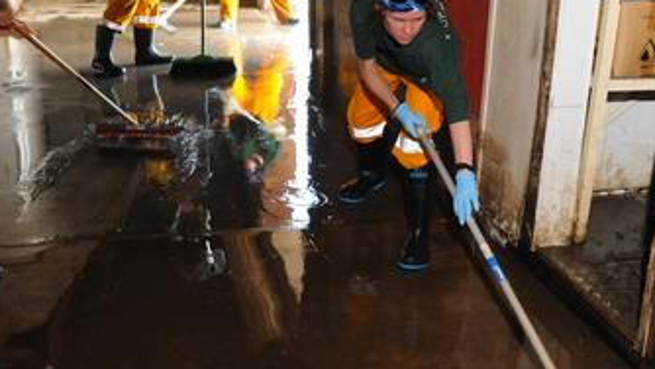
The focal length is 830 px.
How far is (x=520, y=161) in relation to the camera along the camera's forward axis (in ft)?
11.0

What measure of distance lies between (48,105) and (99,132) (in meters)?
1.03

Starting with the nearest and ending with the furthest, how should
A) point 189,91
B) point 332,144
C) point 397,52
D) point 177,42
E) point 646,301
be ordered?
point 646,301 < point 397,52 < point 332,144 < point 189,91 < point 177,42

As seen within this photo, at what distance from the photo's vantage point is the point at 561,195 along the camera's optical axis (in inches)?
130

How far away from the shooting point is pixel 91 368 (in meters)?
2.63

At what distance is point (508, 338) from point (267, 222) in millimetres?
1221

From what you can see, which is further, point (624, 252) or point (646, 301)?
point (624, 252)

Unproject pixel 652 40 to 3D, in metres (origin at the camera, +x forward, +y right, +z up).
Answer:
(3.40, 1.28, 0.58)

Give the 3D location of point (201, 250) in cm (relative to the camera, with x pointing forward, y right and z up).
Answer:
(341, -52, -27)

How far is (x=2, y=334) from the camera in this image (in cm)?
280

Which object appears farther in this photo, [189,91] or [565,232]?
[189,91]

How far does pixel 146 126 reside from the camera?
15.1 feet

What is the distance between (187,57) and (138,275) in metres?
3.52

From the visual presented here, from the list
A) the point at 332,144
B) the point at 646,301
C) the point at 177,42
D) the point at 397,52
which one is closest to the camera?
the point at 646,301

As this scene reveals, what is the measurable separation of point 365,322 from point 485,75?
1.25 meters

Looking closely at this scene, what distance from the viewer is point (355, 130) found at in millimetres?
3672

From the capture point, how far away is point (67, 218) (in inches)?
145

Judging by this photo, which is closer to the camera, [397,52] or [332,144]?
[397,52]

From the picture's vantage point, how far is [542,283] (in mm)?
3270

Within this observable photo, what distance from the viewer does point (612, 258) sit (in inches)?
132

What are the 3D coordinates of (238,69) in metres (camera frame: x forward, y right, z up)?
(6.37, -0.70, 0.89)

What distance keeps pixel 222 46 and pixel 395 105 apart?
4218 mm

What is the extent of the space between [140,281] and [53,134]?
6.67 feet
